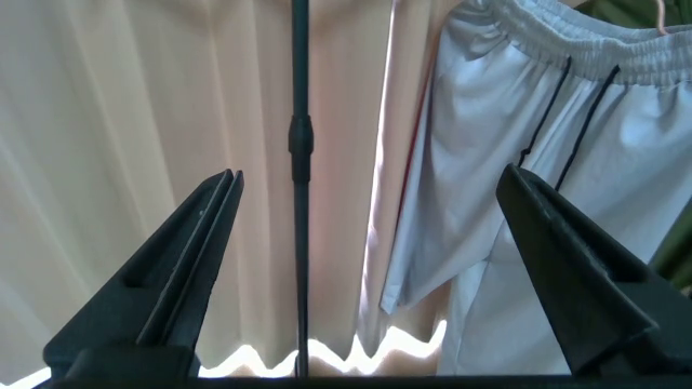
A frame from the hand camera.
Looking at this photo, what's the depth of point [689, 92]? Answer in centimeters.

30.0 cm.

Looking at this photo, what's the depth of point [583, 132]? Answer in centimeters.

37.6 cm.

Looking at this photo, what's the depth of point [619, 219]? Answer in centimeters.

37.9 cm.

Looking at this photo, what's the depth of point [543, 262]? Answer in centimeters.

12.1 cm.

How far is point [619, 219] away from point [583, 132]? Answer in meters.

0.104 m.

